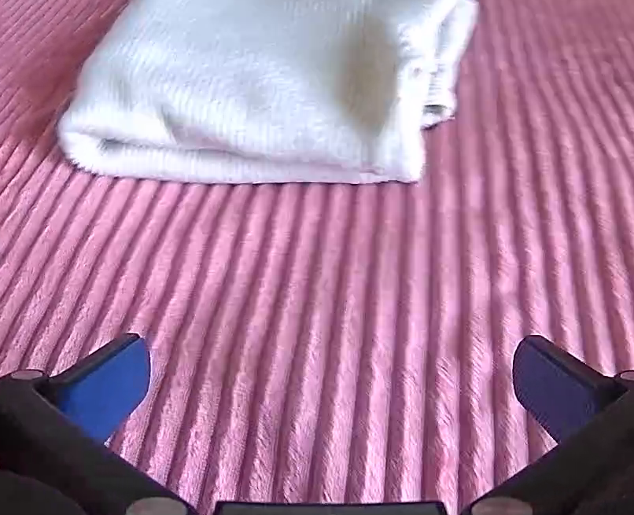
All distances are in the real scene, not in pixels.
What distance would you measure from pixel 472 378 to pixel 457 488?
43 mm

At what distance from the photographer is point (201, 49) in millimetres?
269

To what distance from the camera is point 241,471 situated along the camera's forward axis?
0.618 feet

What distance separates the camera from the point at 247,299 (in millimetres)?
235

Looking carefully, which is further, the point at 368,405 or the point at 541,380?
the point at 368,405

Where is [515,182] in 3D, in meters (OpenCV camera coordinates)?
(0.095, -0.035, 0.270)

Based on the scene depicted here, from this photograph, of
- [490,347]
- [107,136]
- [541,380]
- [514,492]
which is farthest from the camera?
[107,136]

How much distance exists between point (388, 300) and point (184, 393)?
8.6 cm

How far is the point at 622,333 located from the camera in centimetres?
21.7

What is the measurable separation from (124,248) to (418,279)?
13.2 cm

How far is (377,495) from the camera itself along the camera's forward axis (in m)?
0.182

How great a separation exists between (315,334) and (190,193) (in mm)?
99

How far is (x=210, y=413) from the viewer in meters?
0.204

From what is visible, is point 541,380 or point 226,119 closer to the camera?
point 541,380

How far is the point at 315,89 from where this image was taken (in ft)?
0.848

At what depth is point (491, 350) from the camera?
0.708 feet

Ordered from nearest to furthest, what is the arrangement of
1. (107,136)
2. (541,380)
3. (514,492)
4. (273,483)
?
(514,492) < (541,380) < (273,483) < (107,136)

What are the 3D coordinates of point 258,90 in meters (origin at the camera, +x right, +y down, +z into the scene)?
(-0.026, -0.074, 0.255)

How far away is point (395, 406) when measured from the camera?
0.203 metres

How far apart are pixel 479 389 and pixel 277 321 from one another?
8.1 cm

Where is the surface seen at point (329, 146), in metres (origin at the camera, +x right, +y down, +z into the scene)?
(0.005, -0.047, 0.248)

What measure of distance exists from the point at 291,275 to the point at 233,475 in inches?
3.44

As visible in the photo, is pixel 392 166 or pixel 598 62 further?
pixel 598 62
